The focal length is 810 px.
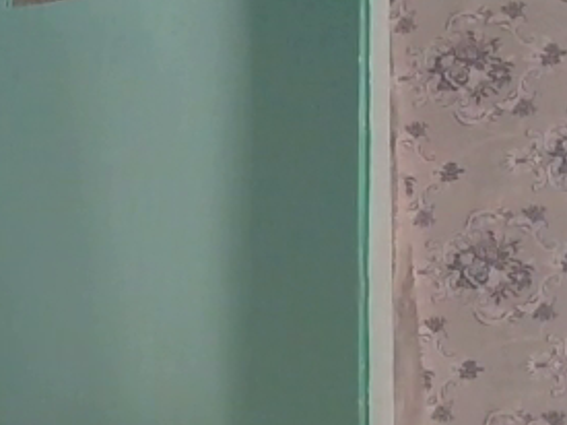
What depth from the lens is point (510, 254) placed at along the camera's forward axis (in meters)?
0.449

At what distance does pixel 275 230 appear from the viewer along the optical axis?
0.149 meters

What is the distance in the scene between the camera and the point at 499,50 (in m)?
0.452

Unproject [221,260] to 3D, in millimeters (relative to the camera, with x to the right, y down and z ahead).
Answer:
(-11, 9, 152)

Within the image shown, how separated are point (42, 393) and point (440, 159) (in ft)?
1.139

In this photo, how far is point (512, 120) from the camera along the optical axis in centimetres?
44.9

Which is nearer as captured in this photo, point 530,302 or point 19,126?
point 19,126

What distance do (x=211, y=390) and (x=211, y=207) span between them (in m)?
0.034

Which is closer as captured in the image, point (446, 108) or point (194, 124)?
point (194, 124)

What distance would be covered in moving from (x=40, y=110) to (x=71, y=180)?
0.64 inches

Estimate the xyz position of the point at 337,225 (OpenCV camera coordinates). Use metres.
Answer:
(0.010, 0.002, 0.144)

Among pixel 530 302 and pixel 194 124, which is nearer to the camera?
pixel 194 124

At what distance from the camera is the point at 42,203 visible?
16.3cm

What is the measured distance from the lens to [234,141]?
154 millimetres

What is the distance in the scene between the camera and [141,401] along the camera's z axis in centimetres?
15.1

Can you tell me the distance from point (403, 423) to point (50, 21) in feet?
0.948

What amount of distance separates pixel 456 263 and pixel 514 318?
0.046 metres

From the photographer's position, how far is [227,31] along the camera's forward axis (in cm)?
15.7

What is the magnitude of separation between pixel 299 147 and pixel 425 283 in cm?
33.5

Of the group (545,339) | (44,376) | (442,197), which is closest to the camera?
(44,376)

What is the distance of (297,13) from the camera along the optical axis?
0.153m

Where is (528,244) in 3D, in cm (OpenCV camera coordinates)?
(13.8, 1.8, 44.4)

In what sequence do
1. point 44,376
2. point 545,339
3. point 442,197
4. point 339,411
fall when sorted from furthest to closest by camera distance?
point 442,197 → point 545,339 → point 44,376 → point 339,411
